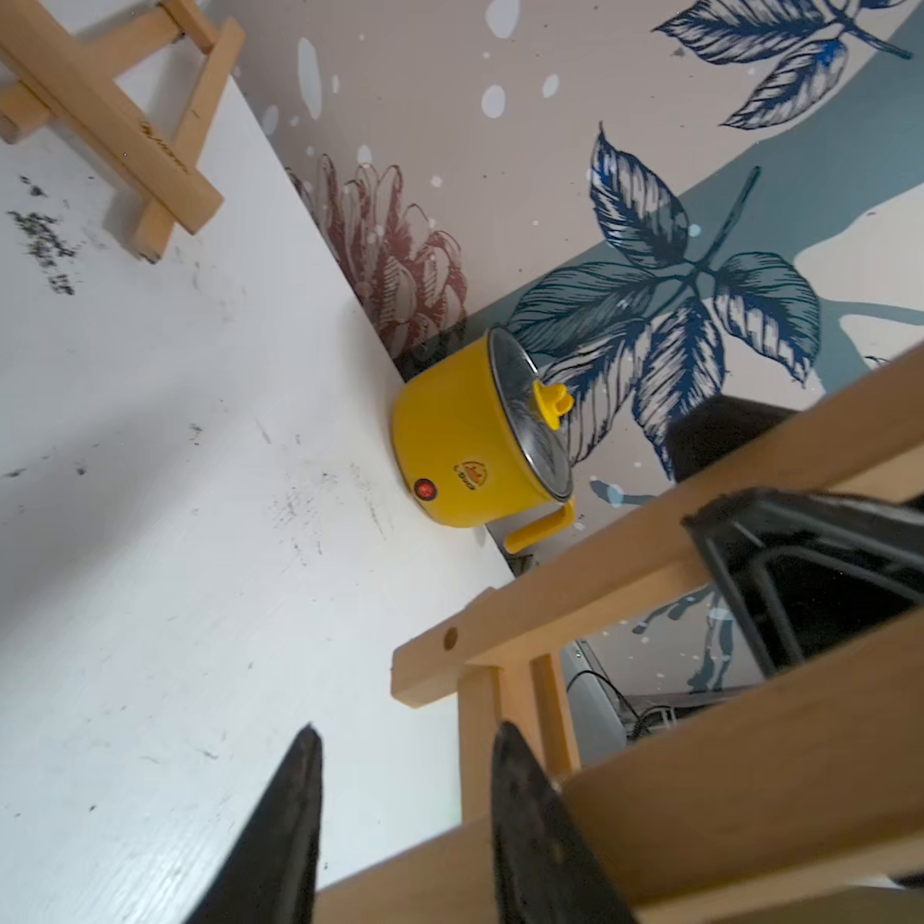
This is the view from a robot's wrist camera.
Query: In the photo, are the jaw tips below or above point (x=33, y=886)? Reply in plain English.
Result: The jaw tips appear above point (x=33, y=886) in the photo.
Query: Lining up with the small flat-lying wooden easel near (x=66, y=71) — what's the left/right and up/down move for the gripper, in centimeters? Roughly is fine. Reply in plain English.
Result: For a straight-on approach to the small flat-lying wooden easel near (x=66, y=71), shift the end effector 19 cm to the left and 13 cm up.
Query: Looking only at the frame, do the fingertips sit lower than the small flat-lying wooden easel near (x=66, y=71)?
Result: Yes.
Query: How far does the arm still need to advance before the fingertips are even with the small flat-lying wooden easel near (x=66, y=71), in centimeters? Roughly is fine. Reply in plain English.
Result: Depth-wise, along the approach, the small flat-lying wooden easel near (x=66, y=71) lies in front of the fingers by 28 cm.
